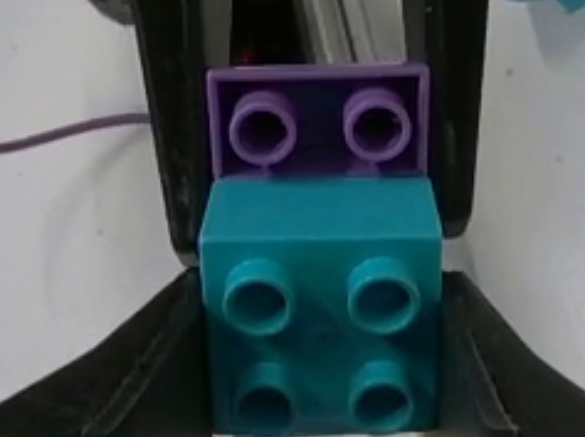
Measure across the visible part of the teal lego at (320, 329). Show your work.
Actual size ≈ 3.5 cm
Opposite edges: (320, 178), (320, 433)
Apparent size = 433 - 178 = 255 px
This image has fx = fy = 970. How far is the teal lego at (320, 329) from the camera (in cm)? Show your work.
Depth = focal length × actual size / apparent size = 970 × 3.5 / 255 = 13.3 cm
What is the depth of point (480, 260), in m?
0.429
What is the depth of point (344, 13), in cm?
53.5
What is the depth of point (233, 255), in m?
0.126
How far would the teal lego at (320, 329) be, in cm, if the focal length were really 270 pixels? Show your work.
Depth = focal length × actual size / apparent size = 270 × 3.5 / 255 = 3.7 cm
